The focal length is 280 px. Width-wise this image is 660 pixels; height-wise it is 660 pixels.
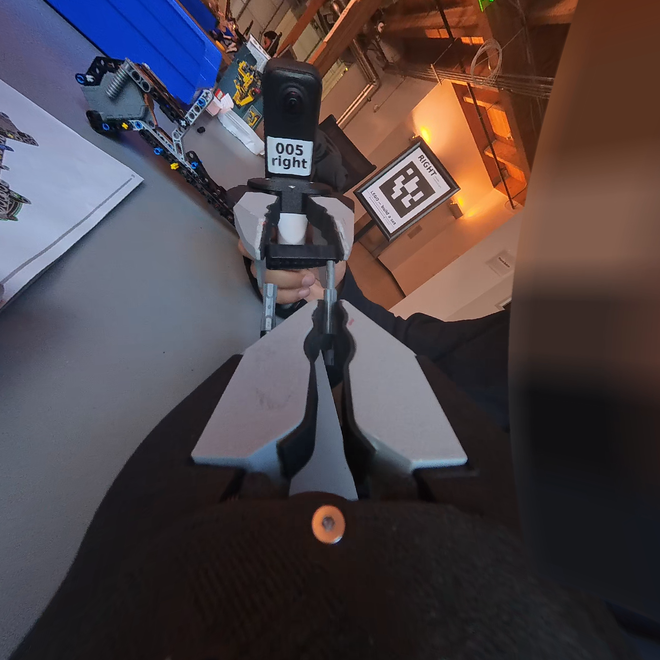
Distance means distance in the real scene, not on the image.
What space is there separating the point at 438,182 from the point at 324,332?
112.8cm

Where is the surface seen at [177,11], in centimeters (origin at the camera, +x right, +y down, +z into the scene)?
(-18.6, -39.0, 34.1)

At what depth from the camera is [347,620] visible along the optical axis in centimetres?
4.0

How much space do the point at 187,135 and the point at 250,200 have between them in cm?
33.0

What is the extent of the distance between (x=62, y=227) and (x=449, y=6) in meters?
6.307

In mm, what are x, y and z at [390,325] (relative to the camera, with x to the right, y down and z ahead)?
(96, -8, 444)

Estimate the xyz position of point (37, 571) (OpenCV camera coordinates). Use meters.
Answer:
(-0.089, 0.073, 0.087)

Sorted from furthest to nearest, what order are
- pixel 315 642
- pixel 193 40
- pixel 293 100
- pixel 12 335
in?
1. pixel 193 40
2. pixel 293 100
3. pixel 12 335
4. pixel 315 642

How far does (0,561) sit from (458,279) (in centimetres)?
329.3

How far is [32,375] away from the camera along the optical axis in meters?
0.115

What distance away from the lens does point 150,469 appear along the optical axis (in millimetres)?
63

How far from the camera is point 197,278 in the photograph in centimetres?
23.0

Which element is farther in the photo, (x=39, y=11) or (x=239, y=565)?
(x=39, y=11)

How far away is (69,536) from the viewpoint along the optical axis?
0.096 m

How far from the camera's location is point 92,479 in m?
0.109

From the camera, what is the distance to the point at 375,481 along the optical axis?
0.237 ft

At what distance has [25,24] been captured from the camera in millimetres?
267

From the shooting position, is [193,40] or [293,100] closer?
[293,100]

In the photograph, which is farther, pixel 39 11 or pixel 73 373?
pixel 39 11

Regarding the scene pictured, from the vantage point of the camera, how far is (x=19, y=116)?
0.190 meters

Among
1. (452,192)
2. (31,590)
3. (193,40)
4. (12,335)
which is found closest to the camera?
(31,590)

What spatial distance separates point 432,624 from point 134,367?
0.160m

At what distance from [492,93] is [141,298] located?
6.160m
